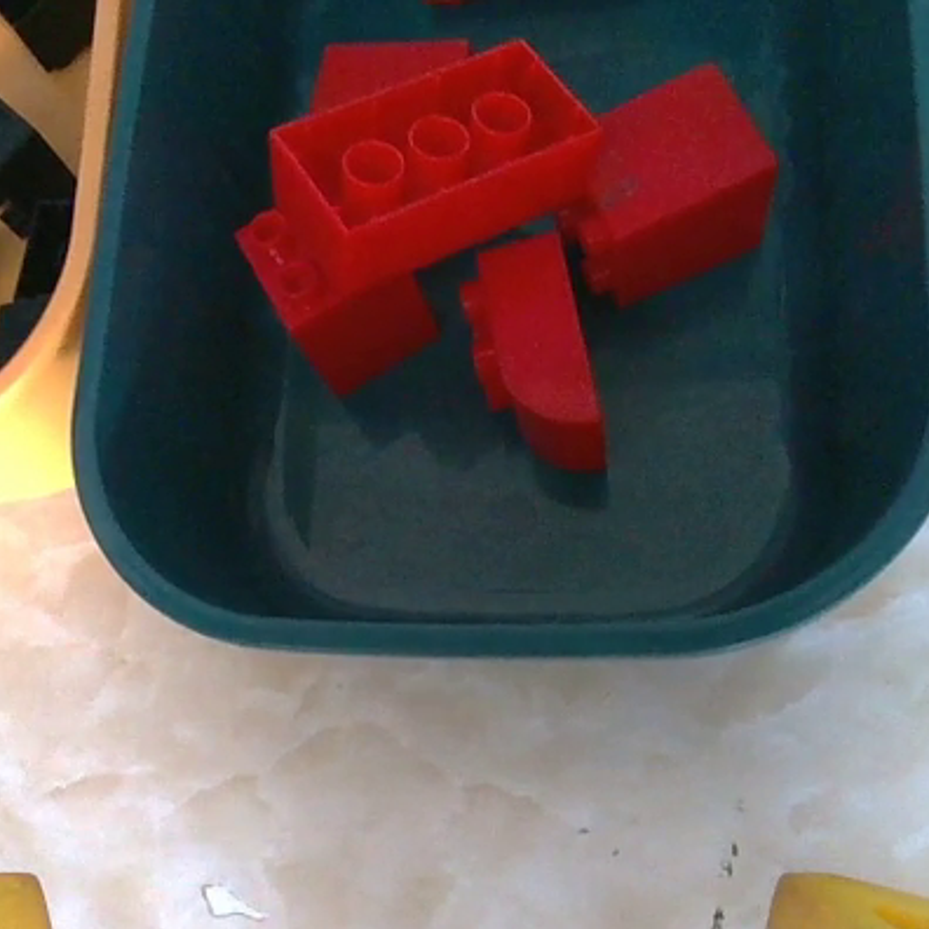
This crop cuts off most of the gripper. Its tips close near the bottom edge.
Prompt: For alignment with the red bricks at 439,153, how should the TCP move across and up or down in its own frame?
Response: Right by 0.8 centimeters; up by 6.8 centimeters

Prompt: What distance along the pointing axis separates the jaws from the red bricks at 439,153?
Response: 14.7 centimeters

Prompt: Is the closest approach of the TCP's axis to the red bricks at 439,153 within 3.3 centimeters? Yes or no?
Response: No

